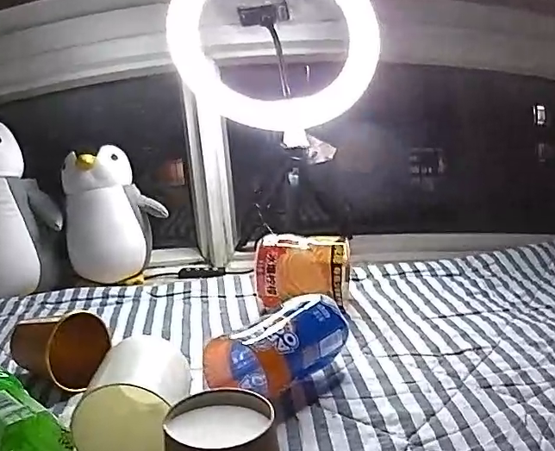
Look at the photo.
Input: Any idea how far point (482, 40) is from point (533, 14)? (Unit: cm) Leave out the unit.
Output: 12.6
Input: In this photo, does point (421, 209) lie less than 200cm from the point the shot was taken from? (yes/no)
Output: Yes
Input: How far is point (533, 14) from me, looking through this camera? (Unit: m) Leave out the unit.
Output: 0.796
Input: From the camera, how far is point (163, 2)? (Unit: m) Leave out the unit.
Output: 0.744
